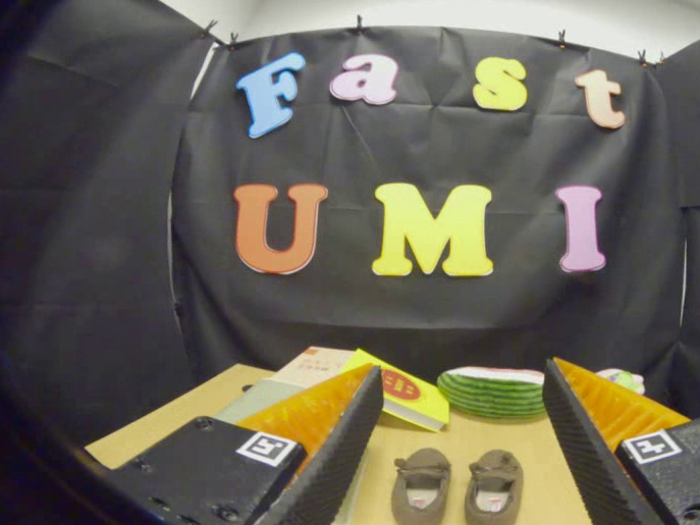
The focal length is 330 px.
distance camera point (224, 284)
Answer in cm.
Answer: About 111.5 centimeters
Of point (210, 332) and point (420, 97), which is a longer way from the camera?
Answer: Point (210, 332)
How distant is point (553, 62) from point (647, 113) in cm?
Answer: About 41.8 centimeters
